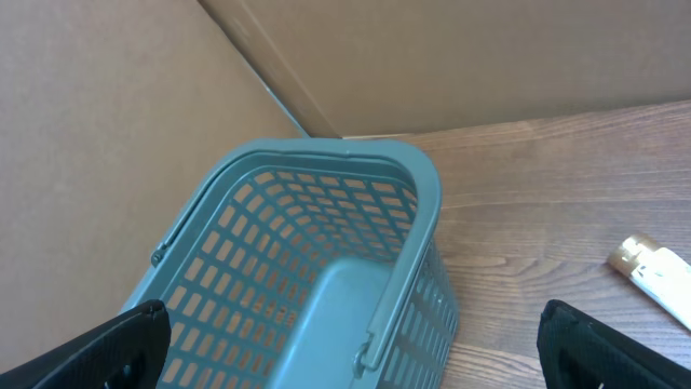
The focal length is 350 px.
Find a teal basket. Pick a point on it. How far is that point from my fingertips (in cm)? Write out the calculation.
Where the fingertips would meet: at (342, 319), depth ~ 9.5 cm
Teal basket: at (296, 276), depth ~ 53.5 cm
Forward = object depth - fingertip depth = 53.5 - 9.5 = 44.0 cm
Right of the fingertips ~ -7.5 cm
Down from the fingertips ~ 8.9 cm
Total distance = sqrt(forward**2 + right**2 + down**2) = sqrt(44.0**2 + (-7.5)**2 + 8.9**2) = 45.5 cm
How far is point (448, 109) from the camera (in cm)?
65.7
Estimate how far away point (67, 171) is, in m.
0.477
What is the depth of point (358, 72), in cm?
66.4
